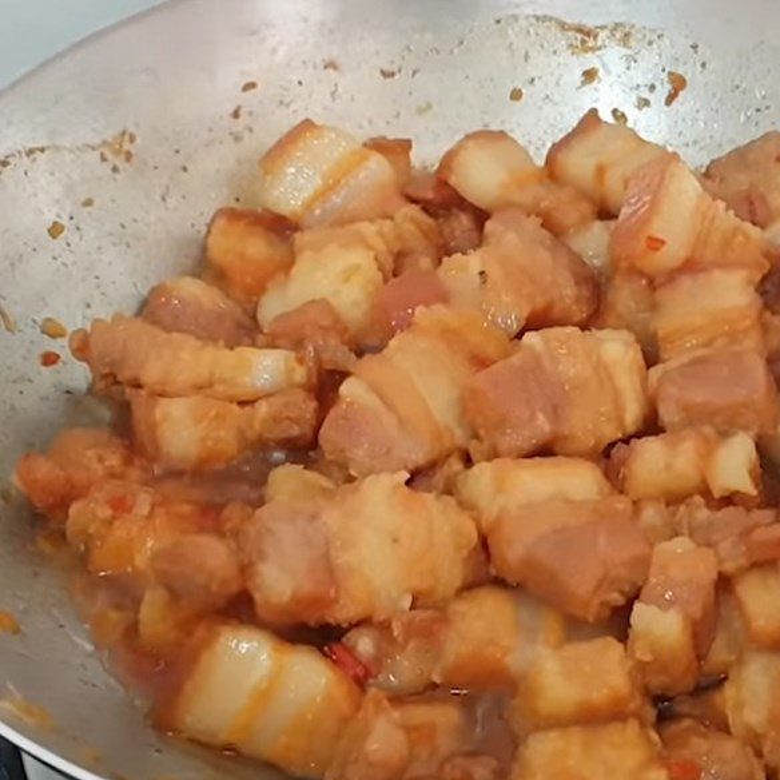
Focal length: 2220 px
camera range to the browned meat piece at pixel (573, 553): 46 centimetres
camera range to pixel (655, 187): 52 centimetres
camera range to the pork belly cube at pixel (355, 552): 46 centimetres
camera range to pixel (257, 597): 46 centimetres
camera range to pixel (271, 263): 55 centimetres
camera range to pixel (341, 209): 55 centimetres
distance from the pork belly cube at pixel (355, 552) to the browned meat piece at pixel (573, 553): 4 centimetres
